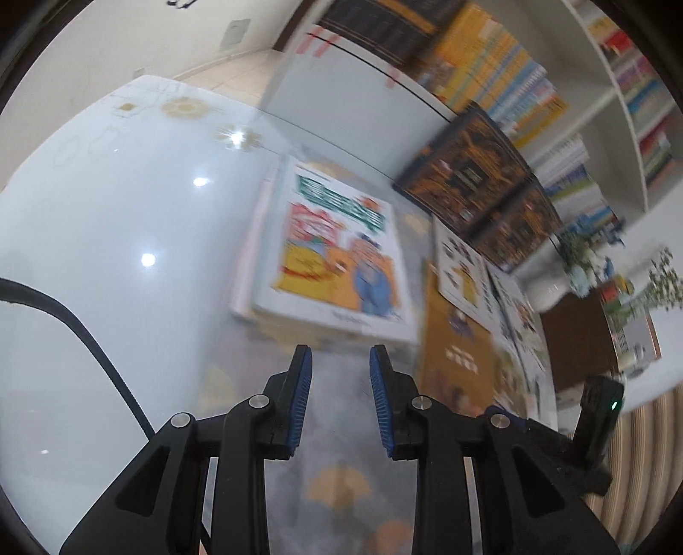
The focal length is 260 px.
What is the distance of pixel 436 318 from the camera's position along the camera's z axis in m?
0.338

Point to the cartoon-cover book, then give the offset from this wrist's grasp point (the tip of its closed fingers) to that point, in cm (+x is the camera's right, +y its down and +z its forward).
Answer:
(337, 252), offset (-0.1, -6.7, 13.5)

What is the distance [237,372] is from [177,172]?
22.9 cm

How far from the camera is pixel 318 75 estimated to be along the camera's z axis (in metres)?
0.330

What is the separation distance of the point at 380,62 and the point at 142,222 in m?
0.406

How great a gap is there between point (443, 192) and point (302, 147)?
28.2cm

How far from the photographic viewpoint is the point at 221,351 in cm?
18.3

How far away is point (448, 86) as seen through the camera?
353 millimetres

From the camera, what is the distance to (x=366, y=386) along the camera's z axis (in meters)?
0.236

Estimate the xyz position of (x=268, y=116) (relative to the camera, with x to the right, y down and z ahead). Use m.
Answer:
(-0.123, -0.298, 0.386)

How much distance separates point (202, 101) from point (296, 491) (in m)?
0.535

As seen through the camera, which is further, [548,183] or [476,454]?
[548,183]

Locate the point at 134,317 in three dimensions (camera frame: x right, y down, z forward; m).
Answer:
(-0.158, 0.026, 0.157)

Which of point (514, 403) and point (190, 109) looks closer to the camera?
point (190, 109)

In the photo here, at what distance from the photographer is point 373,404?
0.753ft

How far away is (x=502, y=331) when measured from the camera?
0.433 m

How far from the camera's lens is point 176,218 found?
0.216 m

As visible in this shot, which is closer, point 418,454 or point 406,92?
point 418,454

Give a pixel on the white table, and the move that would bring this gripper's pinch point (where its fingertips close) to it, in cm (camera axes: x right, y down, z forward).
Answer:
(127, 221), offset (-19.9, -9.4, 5.3)
